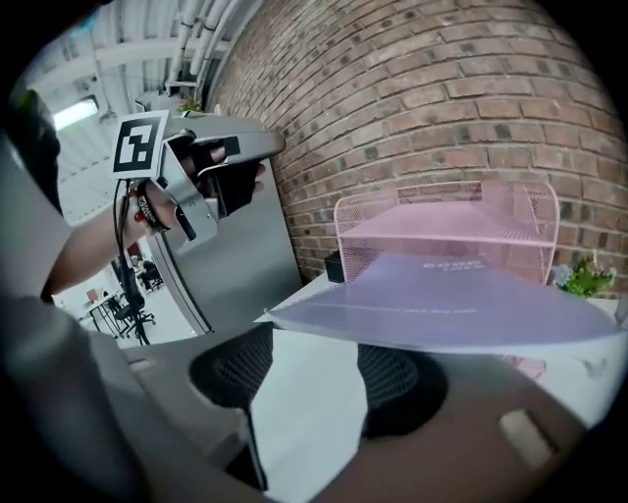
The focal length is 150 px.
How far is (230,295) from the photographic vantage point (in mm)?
543

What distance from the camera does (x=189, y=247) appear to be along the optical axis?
138mm

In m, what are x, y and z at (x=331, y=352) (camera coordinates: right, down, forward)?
(0.039, 0.224, 0.294)

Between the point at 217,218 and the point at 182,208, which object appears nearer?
the point at 182,208

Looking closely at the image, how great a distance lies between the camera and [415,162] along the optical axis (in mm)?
310

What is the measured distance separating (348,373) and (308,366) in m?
0.09

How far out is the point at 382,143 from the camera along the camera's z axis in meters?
0.34

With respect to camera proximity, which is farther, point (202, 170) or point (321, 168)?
point (321, 168)

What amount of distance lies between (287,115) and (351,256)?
27.22 inches

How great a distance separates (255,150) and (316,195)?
48.1 centimetres

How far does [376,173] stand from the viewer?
1.302ft

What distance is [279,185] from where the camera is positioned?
0.73m

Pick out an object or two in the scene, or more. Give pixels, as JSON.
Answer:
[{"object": "notebook", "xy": [460, 294]}]

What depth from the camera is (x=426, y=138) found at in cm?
26.3

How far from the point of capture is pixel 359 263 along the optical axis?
8.71 inches

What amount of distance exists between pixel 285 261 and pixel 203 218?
1.997 ft

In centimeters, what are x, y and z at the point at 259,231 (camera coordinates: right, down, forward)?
(-23.5, -8.9, 61.8)

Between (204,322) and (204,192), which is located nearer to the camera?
(204,192)
